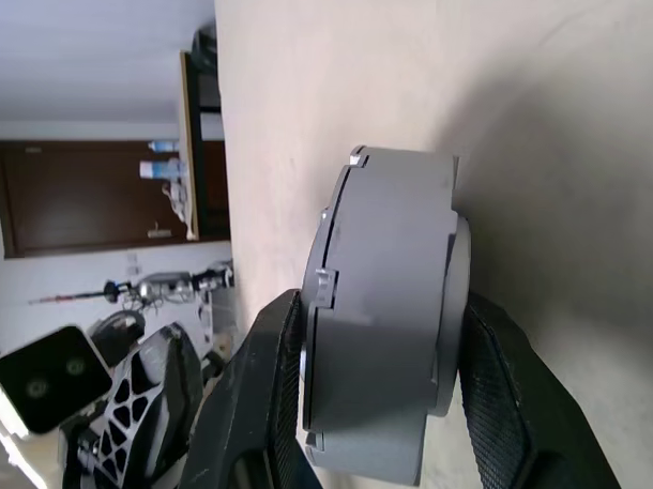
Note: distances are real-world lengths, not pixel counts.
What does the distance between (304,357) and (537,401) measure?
0.046 m

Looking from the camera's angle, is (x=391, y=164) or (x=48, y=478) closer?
(x=391, y=164)

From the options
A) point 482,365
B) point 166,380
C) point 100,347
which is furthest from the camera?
point 100,347

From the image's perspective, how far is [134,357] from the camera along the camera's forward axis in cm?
13.8

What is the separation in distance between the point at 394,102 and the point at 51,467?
0.678ft

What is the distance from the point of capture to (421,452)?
3.37 inches

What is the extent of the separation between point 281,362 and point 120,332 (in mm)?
188

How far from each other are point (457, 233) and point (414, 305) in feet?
0.058

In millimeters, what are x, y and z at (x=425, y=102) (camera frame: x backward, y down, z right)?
(-152, -51, 36)

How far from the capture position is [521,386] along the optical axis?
0.066m

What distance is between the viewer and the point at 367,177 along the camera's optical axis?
0.095 metres

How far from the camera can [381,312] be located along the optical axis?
80 millimetres

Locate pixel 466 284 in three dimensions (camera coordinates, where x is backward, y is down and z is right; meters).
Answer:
(-0.080, 0.008, 0.027)

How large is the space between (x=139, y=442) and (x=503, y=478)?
121mm

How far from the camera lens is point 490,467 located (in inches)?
2.81

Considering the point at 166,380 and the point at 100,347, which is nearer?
the point at 166,380

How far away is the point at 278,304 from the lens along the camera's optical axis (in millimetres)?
86

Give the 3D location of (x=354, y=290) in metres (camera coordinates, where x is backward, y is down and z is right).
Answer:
(-0.081, 0.009, 0.005)

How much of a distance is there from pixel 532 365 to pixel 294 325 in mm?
42

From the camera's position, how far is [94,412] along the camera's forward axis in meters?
0.174

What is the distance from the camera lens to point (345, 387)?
0.085 m

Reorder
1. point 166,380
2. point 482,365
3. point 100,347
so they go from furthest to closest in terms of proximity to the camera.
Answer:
1. point 100,347
2. point 166,380
3. point 482,365
